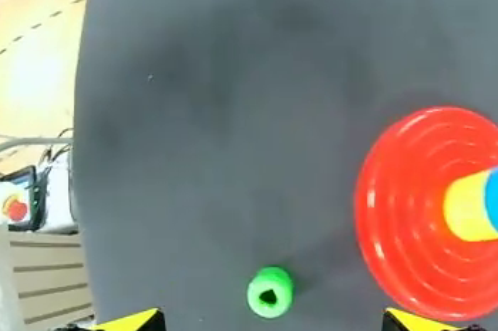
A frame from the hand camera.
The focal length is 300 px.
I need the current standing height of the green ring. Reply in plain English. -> Its top is 5.4 centimetres up.
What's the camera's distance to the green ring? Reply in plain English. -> Close to 16.9 centimetres.
